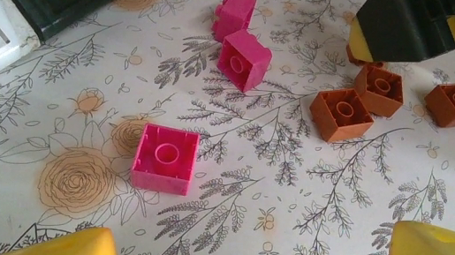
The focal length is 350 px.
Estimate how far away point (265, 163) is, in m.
0.227
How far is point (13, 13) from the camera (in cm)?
19.3
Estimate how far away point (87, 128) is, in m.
0.211
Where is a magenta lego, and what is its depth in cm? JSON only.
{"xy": [167, 158], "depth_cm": 19.1}
